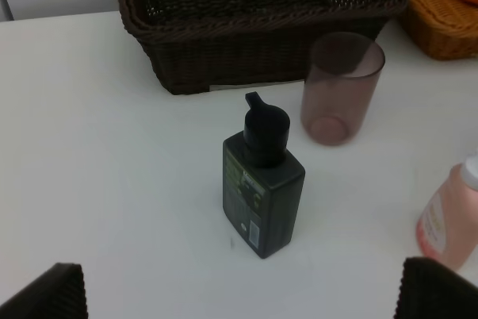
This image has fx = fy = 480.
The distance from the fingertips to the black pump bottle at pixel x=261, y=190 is 218 mm.
